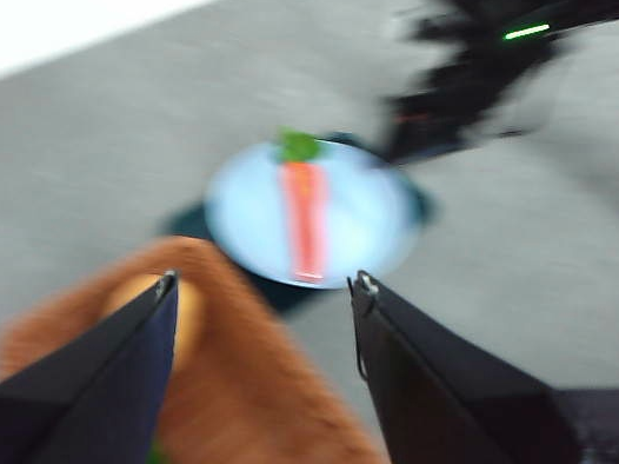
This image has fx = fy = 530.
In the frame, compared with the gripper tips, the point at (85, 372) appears lower.
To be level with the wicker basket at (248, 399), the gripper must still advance 0.236 m.
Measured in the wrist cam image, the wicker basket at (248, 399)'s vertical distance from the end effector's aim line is 0.251 m down.
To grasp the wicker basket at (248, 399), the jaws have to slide left.
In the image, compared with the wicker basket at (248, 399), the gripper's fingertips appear higher.
